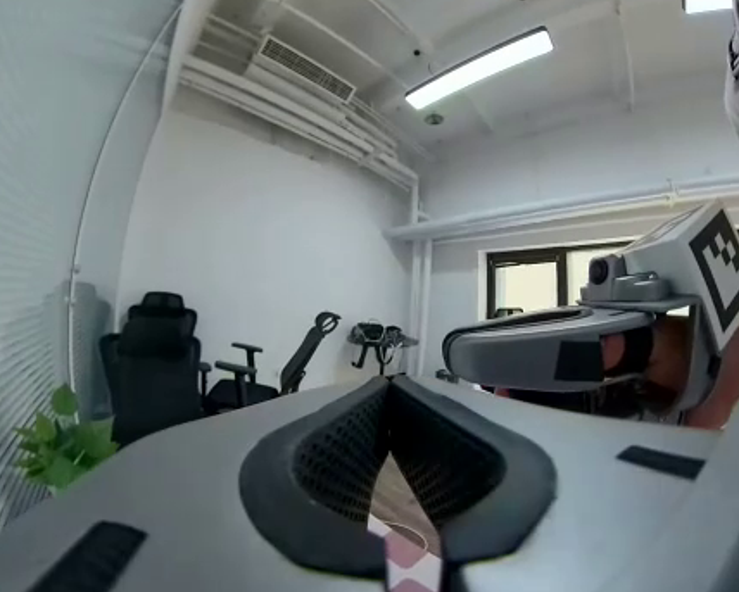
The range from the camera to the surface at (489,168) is 253.4 cm.
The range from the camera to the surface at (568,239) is 226.7 cm.
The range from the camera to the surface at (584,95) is 168.8 cm.
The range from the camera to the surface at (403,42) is 163.3 cm.
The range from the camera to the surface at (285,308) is 255.8 cm.
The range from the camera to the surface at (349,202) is 314.2 cm.
